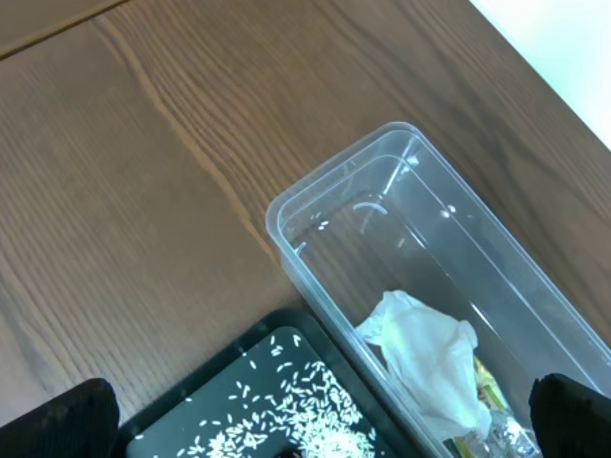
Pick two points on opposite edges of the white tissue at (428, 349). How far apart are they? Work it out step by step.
Actual size ≈ 12.9 cm
Edges: (384, 293), (488, 426)
Apparent size = √((488 - 384)² + (426 - 293)²) = 169 px
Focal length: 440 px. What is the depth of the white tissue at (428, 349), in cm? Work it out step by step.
Distance = focal length × actual size / apparent size = 440 × 12.9 / 169 = 33.6 cm
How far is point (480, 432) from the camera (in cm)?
33.3
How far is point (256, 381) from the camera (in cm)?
34.9
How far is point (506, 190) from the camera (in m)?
0.435
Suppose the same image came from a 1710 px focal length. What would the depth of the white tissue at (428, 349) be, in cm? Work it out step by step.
Distance = focal length × actual size / apparent size = 1710 × 12.9 / 169 = 130.5 cm
